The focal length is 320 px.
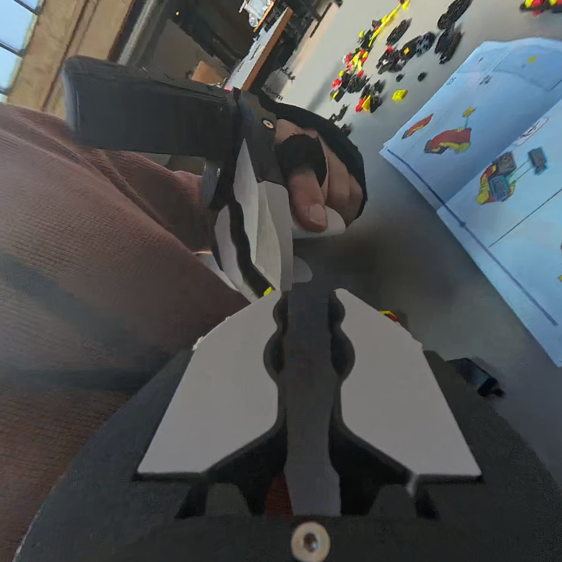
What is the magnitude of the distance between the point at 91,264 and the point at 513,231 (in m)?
0.265

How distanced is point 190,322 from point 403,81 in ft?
1.106

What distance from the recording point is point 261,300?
11.7 centimetres

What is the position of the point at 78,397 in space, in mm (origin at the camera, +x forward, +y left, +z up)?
(211, 127, -77)

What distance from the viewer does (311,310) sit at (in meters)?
0.293

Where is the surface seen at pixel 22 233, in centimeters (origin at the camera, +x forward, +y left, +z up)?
(23.9, 17.0, 2.7)

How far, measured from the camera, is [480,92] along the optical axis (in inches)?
8.62

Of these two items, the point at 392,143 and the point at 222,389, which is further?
the point at 392,143

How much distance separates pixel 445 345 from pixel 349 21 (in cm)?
75.4

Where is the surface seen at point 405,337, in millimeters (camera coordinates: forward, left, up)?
(95, -39, -18)

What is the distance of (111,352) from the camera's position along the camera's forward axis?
0.231 meters

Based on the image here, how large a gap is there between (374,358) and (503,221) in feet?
0.411

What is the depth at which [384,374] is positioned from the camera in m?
0.081

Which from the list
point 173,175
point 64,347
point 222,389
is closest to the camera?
point 222,389

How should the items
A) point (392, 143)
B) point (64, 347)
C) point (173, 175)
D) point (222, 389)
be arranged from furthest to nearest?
1. point (173, 175)
2. point (392, 143)
3. point (64, 347)
4. point (222, 389)

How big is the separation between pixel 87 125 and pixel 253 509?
0.276 m

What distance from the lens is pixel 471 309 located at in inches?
6.41

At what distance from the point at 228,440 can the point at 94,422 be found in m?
0.186

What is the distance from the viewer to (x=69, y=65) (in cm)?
19.4

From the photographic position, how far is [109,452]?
6.5 cm

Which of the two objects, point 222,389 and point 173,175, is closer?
point 222,389

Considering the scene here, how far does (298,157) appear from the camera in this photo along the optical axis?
0.185 metres
